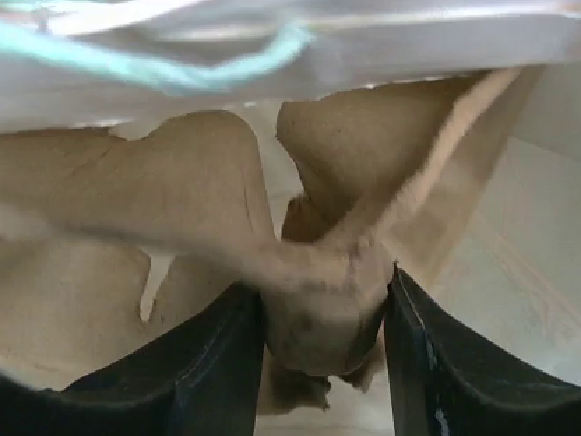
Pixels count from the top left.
[INFO] nearest pick (the spot at [384, 267], the spot at [460, 426]): the spot at [460, 426]
[INFO] front-most of the spot at [281, 340], the spot at [175, 382]: the spot at [175, 382]
[INFO] the spot at [356, 271]/the spot at [2, 310] closer to camera: the spot at [356, 271]
[INFO] the spot at [274, 291] depth estimate: 121 mm
[INFO] Euclidean distance the spot at [460, 426] to the spot at [175, 382]: 37 mm
